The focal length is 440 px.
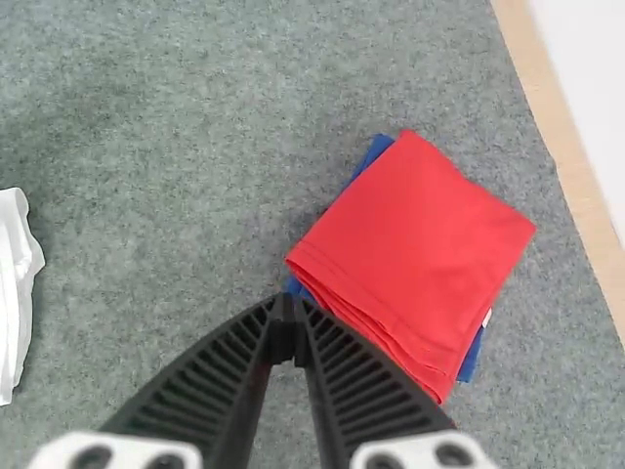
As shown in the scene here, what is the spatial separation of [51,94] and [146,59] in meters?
0.078

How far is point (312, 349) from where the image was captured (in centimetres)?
10.8

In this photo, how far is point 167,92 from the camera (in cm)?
36.1

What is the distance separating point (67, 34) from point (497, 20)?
41.9 centimetres

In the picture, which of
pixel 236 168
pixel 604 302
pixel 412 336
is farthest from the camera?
pixel 604 302

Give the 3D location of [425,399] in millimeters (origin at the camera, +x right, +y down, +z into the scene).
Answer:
(21, 33, 89)

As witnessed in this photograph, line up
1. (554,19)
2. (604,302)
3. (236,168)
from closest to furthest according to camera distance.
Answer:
(236,168) < (604,302) < (554,19)

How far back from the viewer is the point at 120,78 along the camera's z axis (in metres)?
0.354

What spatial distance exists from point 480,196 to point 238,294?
21.2cm

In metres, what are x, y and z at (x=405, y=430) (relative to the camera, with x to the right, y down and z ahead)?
(0.016, 0.037, 0.083)

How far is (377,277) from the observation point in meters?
0.321

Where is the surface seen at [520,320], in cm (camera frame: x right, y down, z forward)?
(17.5, 7.6, 39.1)

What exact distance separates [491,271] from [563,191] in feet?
0.546

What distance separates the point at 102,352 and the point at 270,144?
0.203 metres

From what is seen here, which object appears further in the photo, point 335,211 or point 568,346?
point 568,346

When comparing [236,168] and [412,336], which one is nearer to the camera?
[412,336]

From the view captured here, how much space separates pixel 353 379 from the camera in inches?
3.84

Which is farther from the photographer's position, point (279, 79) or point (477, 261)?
point (279, 79)

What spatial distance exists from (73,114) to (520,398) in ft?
1.398

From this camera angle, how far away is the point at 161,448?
2.85 inches

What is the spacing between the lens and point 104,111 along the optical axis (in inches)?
13.50

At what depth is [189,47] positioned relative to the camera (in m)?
0.376

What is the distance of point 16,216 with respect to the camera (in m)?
0.290
